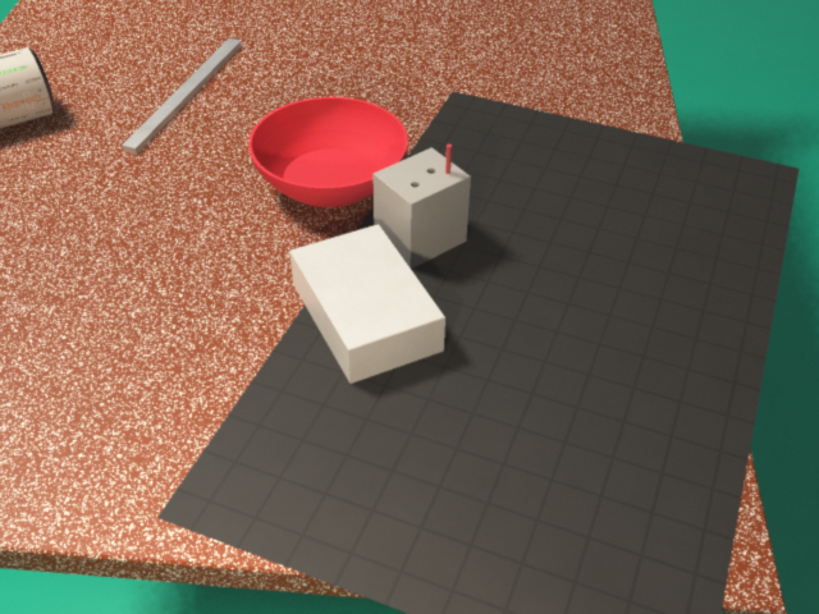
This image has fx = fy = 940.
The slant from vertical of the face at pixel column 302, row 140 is 41°.
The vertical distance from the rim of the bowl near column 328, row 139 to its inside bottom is 5cm.
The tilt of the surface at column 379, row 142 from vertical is 38°.
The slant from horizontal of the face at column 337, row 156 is 0°.
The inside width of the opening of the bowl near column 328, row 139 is 15cm.
